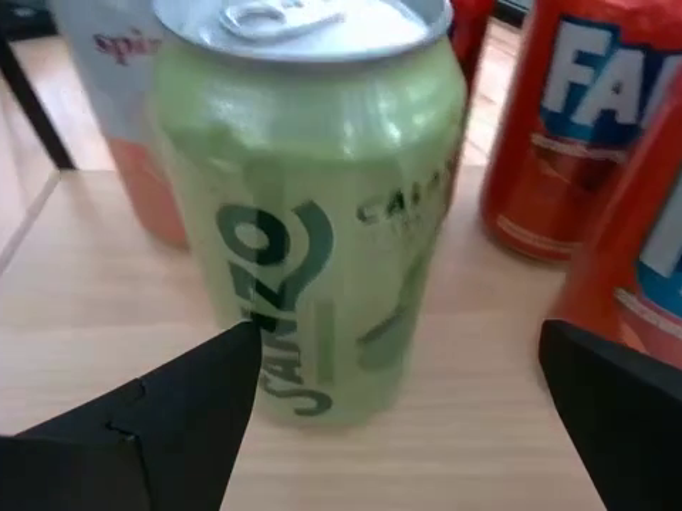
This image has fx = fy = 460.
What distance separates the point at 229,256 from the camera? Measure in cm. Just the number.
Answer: 10
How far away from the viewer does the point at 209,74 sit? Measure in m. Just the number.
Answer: 0.08
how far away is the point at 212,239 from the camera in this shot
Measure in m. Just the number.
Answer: 0.10
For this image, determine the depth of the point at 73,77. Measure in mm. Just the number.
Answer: 432
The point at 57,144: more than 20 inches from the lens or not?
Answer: no
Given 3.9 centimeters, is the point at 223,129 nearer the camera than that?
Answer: no
